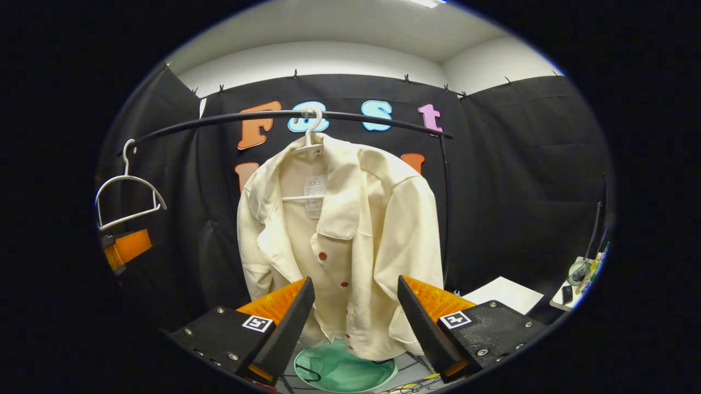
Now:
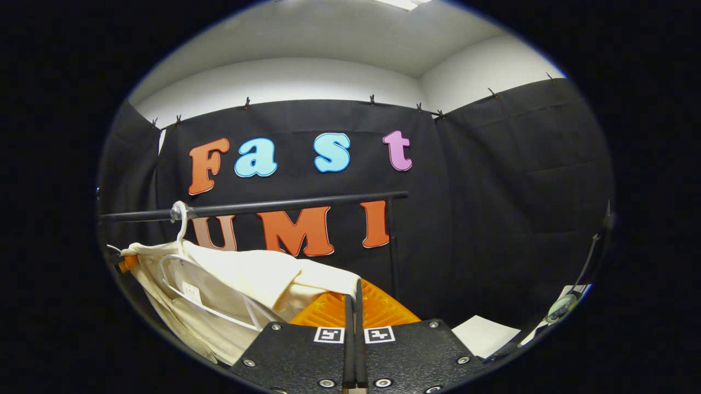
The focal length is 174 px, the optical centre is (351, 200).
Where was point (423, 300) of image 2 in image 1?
[449, 260]
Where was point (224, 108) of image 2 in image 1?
[271, 78]
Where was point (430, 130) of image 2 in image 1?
[456, 106]
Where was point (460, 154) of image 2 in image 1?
[482, 128]
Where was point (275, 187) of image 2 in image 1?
hidden
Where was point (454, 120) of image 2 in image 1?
[476, 100]
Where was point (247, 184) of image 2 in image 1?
hidden
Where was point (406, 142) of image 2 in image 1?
[437, 114]
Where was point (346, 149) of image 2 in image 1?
[388, 114]
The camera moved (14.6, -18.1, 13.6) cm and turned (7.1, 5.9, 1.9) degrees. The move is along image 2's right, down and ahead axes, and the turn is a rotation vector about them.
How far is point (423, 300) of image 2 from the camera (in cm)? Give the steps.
Match in image 1: (449, 260)
Lens distortion: too large to triangulate
Depth by eye ≈ 100.3 cm
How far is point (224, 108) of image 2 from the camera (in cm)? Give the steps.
Match in image 1: (271, 78)
Lens distortion: too large to triangulate
Depth by eye ≈ 76.4 cm
